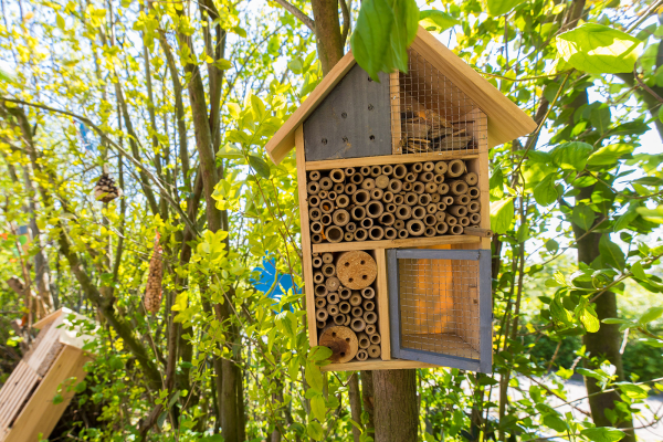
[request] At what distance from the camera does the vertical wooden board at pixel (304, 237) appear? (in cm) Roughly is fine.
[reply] Somewhere near 47 cm.
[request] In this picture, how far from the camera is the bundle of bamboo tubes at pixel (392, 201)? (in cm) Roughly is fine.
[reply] 47 cm.
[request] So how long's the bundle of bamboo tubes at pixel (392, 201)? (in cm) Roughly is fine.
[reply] 20 cm or so.
